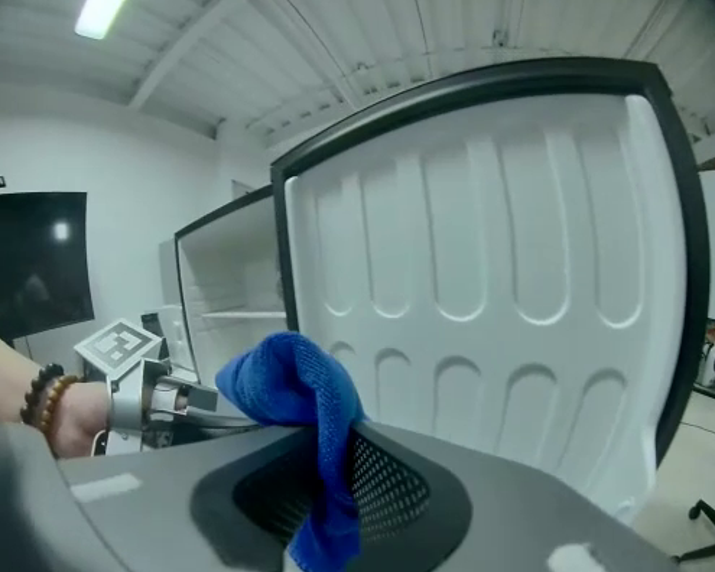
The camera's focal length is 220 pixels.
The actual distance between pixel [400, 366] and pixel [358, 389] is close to 0.062 meters.
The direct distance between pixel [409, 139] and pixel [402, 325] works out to 0.171 meters.
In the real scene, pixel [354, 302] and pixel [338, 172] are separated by 0.138 meters, point to point.
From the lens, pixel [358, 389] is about 0.230 meters away.
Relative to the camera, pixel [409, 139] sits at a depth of 0.181 meters.
